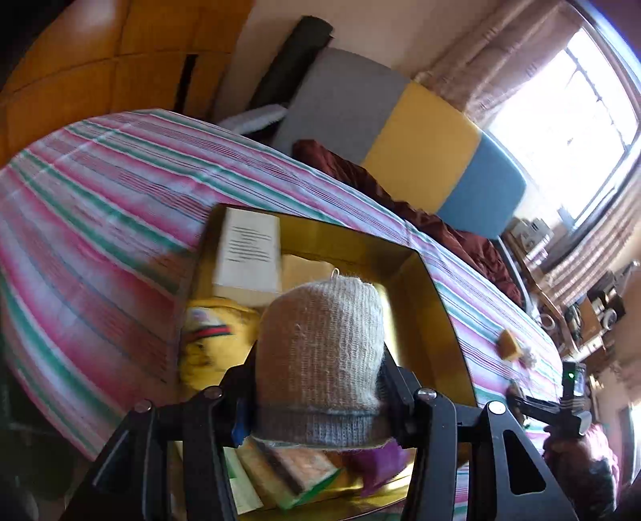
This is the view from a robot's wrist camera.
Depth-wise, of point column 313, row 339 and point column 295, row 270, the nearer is point column 313, row 339.
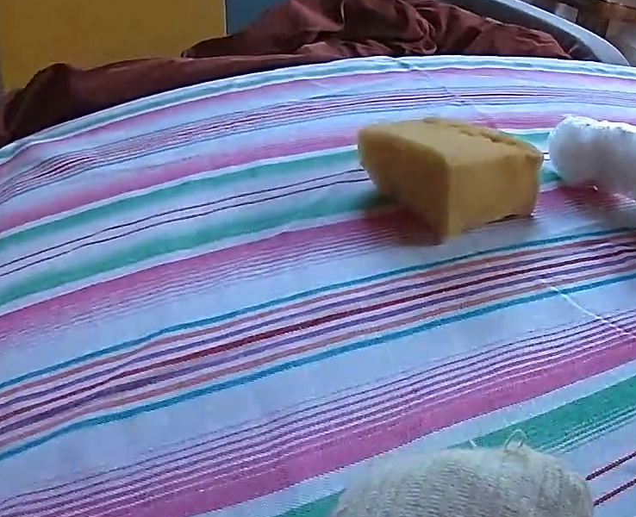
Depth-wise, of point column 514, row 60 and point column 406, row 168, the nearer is point column 406, row 168.
